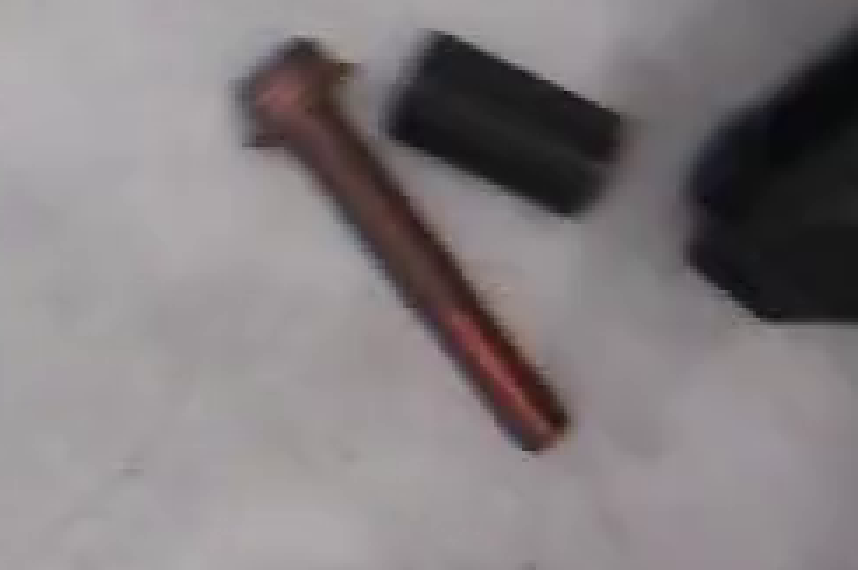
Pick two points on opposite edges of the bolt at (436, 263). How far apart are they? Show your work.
Real span ≈ 7.3 cm
Endpoints: (260, 65), (570, 413)
Span in the image = √((570 - 260)² + (413 - 65)²) = 466 px
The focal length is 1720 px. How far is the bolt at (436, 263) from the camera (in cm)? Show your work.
Depth = focal length × real span / span in the image = 1720 × 7.3 / 466 = 26.9 cm
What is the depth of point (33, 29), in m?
0.264
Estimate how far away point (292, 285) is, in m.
0.265
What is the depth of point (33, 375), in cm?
25.3
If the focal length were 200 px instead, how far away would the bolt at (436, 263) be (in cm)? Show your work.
Depth = focal length × real span / span in the image = 200 × 7.3 / 466 = 3.1 cm
